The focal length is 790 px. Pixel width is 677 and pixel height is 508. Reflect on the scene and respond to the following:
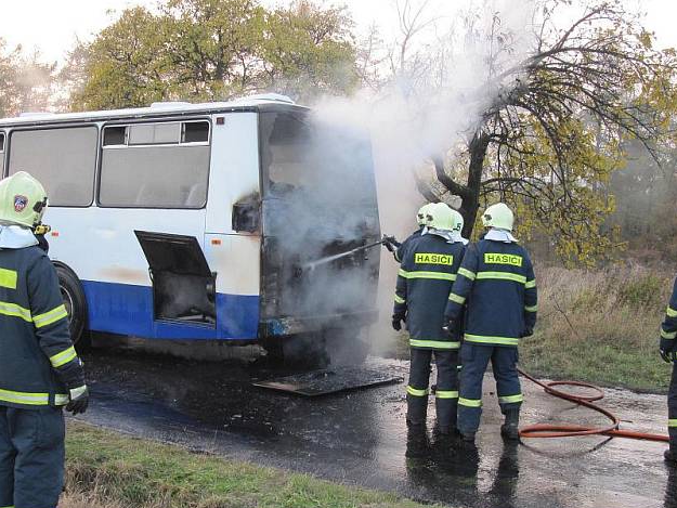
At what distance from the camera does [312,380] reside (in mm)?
8216

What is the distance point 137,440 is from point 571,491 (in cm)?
311

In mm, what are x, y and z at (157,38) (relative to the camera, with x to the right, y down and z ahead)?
(-3782, -4503, 16486)

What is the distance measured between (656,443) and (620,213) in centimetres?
2580

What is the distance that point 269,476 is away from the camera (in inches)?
193

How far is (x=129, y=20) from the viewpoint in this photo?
17.0 m

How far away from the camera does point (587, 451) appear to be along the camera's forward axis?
6184mm

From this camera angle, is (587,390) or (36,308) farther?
(587,390)

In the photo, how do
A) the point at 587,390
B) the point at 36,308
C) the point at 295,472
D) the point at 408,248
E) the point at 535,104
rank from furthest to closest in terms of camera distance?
the point at 535,104 > the point at 587,390 > the point at 408,248 > the point at 295,472 > the point at 36,308

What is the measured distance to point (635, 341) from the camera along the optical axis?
9.99 metres

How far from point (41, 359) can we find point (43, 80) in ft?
109

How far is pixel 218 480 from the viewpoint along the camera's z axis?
4.70 m

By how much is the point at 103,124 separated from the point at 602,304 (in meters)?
7.11

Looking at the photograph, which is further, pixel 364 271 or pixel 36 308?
pixel 364 271

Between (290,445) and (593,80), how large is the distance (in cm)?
608

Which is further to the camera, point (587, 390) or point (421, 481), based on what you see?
point (587, 390)

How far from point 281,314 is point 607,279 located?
6.29 meters

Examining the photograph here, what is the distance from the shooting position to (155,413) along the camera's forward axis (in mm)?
7060

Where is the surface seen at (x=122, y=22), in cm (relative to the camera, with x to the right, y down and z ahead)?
(-465, -500, 1700)

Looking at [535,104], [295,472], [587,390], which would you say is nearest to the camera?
[295,472]

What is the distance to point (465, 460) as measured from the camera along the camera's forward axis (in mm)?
5886

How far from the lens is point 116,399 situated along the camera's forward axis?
7.57 meters

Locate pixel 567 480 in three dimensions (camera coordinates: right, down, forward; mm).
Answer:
(1576, 1563, 5474)
